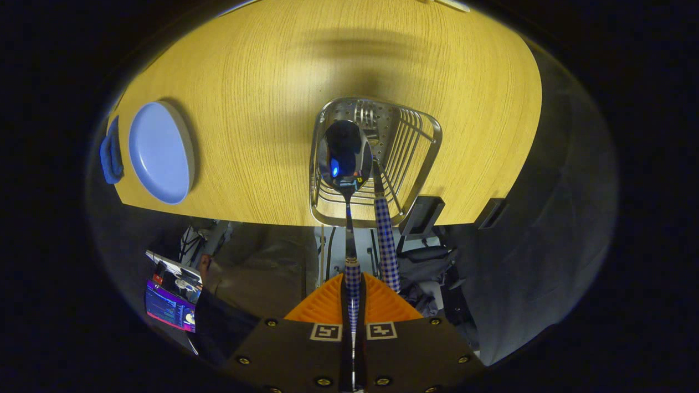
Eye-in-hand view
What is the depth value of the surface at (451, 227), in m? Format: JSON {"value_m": 1.107}
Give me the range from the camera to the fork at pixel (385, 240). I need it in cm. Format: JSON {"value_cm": 13.4}
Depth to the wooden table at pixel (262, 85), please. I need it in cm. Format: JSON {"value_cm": 15.3}
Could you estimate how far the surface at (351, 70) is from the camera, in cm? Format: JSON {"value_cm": 15.1}
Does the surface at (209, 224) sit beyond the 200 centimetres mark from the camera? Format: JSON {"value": false}
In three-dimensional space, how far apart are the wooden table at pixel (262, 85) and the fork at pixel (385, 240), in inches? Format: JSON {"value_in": 9.0}
